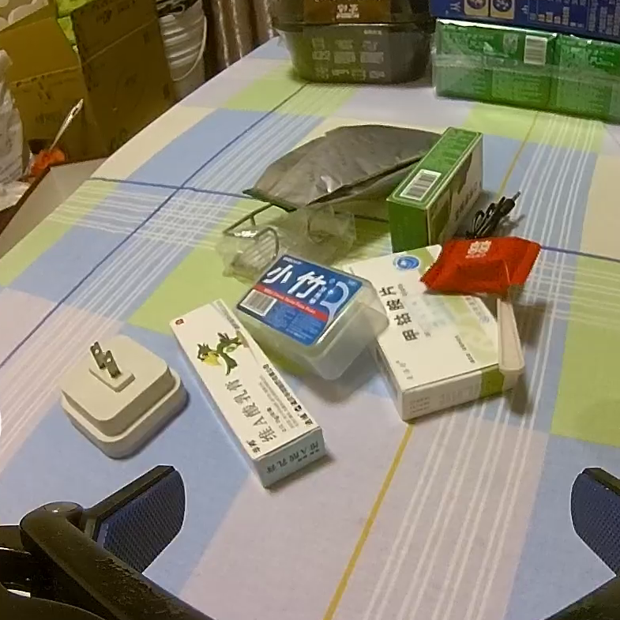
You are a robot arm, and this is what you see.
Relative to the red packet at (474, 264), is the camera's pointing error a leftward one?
yes

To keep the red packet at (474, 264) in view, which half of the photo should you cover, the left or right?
left

